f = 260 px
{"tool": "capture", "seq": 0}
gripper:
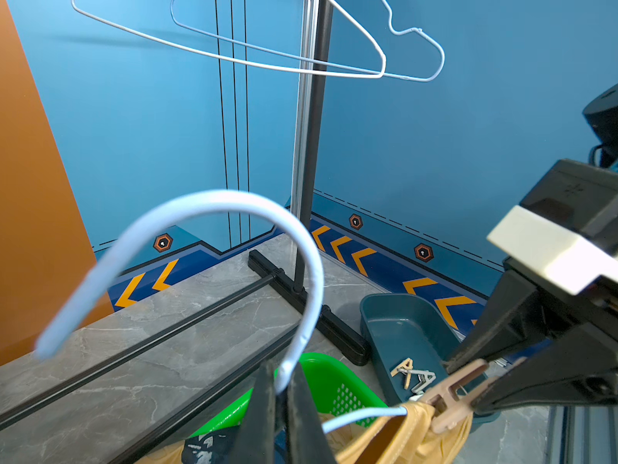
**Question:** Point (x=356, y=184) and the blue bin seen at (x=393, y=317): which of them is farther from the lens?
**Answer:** Point (x=356, y=184)

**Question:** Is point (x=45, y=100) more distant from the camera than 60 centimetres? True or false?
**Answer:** False

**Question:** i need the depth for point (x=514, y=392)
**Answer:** Approximately 17.8 centimetres

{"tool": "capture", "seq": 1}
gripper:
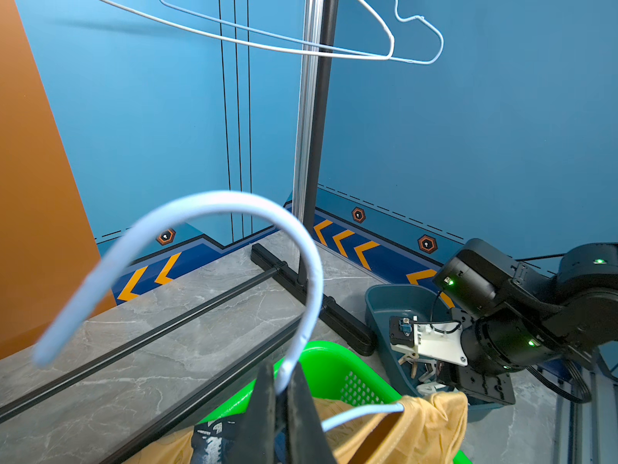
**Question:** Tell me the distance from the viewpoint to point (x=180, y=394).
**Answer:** Approximately 40.9 centimetres

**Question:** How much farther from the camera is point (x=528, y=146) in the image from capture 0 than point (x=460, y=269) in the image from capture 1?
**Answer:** 18.7 centimetres

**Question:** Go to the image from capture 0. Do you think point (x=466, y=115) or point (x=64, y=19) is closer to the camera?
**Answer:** Point (x=64, y=19)

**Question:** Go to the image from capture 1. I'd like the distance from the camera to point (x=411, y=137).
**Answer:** Approximately 63.4 centimetres

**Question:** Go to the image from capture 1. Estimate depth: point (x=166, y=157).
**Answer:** Approximately 53.0 centimetres

